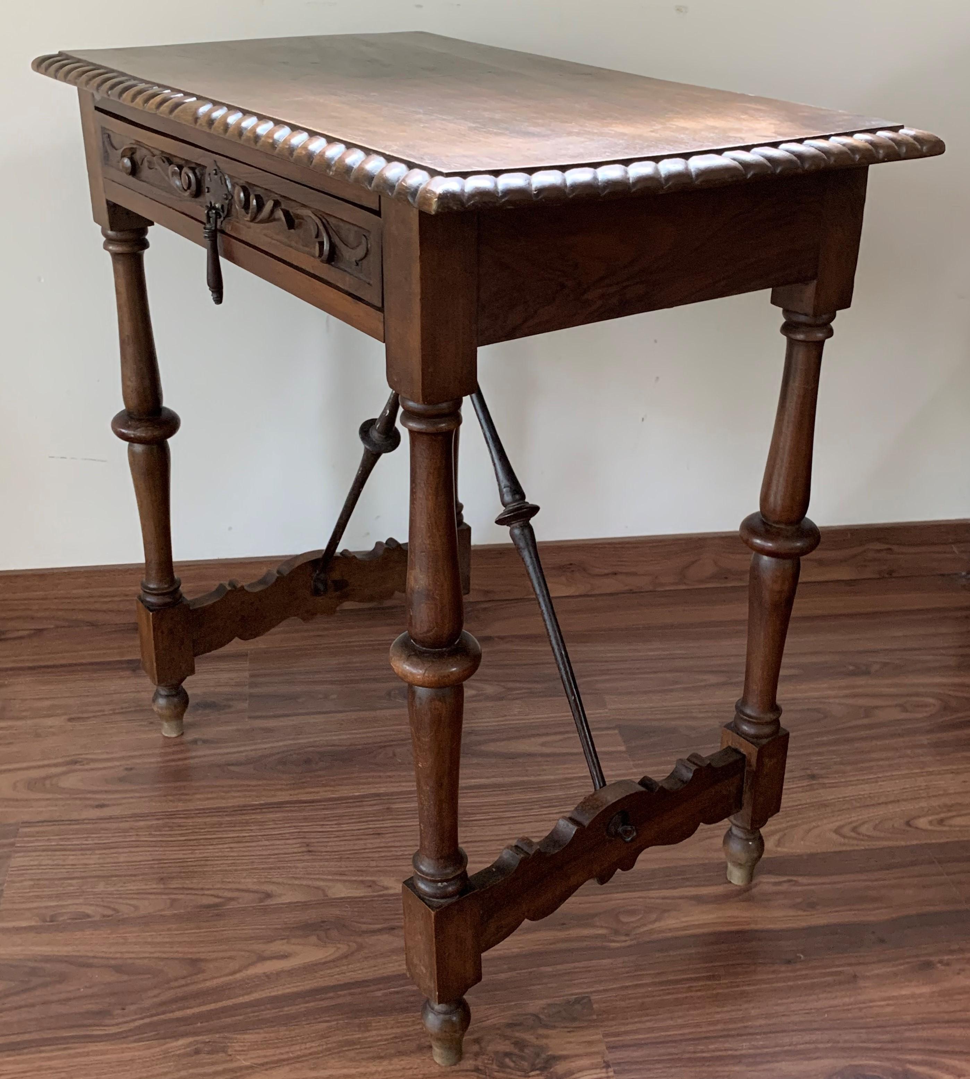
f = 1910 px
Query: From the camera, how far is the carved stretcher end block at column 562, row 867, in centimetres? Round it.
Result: 187 cm
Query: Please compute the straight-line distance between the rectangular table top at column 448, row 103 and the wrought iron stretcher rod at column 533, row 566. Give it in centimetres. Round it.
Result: 47 cm
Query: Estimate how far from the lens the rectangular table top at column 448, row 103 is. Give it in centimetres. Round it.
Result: 178 cm
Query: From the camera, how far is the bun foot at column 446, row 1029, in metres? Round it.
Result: 1.82 m
